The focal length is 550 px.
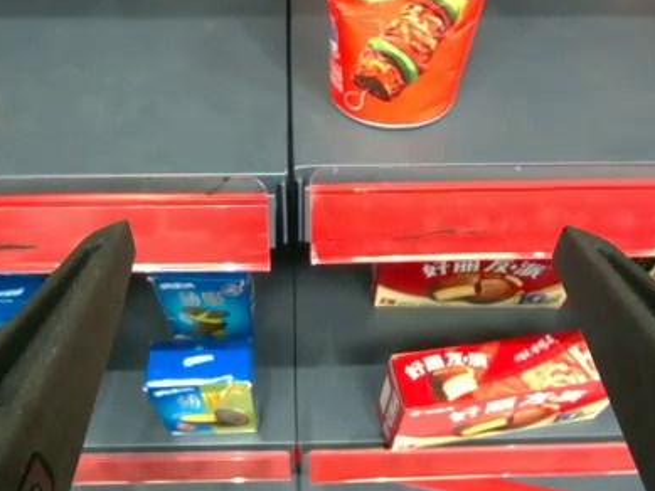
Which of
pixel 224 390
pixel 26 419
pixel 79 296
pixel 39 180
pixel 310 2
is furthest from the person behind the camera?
pixel 224 390

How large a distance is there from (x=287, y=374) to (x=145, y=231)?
391mm

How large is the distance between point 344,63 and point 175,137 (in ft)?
0.316

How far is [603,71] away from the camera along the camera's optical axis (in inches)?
13.17

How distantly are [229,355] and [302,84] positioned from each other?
306mm

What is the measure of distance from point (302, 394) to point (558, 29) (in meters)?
0.445

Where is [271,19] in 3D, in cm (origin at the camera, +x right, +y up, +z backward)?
(-3.5, 14.2, -34.7)

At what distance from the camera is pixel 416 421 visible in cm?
53.3

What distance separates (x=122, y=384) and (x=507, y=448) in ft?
1.429

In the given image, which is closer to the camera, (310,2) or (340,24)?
(340,24)

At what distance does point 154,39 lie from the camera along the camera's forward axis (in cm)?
33.3

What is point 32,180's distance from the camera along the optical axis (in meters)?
0.273

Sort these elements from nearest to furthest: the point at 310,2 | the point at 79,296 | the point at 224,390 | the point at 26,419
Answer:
1. the point at 26,419
2. the point at 79,296
3. the point at 310,2
4. the point at 224,390

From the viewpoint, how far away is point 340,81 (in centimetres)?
29.5

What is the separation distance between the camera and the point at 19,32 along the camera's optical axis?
33.4 centimetres

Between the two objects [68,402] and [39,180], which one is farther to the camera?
[39,180]

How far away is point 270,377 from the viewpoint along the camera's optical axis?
0.636m

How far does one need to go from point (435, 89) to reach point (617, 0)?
179mm

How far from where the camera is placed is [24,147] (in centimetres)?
28.0

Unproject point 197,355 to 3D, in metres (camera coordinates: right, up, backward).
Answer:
(-0.126, -0.108, -0.530)

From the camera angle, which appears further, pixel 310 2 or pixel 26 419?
pixel 310 2

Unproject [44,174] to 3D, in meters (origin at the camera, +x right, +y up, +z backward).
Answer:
(-0.142, 0.036, -0.273)

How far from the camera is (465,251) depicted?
299mm
